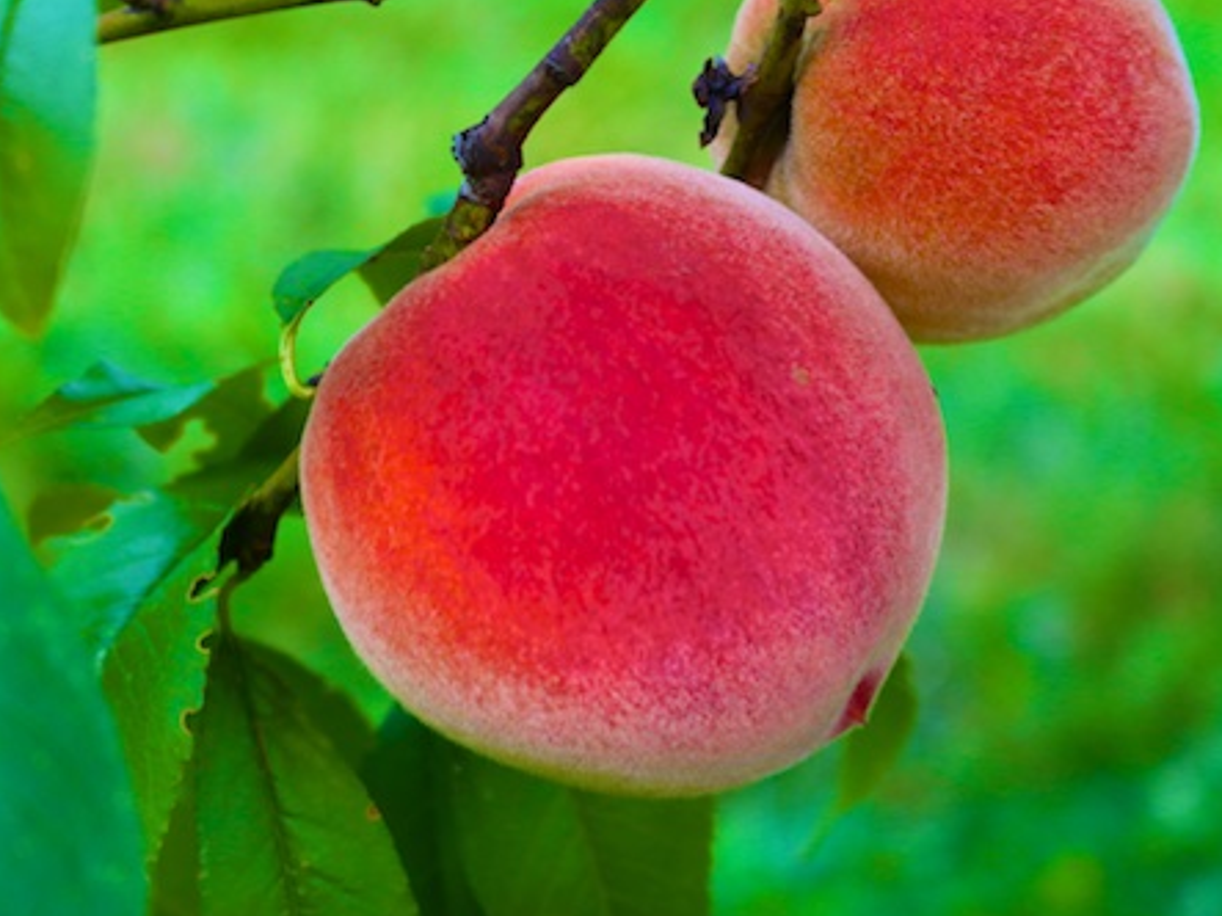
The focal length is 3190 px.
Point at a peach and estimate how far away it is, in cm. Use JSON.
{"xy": [633, 486], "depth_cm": 34.9}
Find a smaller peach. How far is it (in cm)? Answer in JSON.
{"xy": [977, 108], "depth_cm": 41.2}
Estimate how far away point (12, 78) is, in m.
0.313
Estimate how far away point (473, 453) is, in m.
0.354
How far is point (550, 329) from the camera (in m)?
0.359
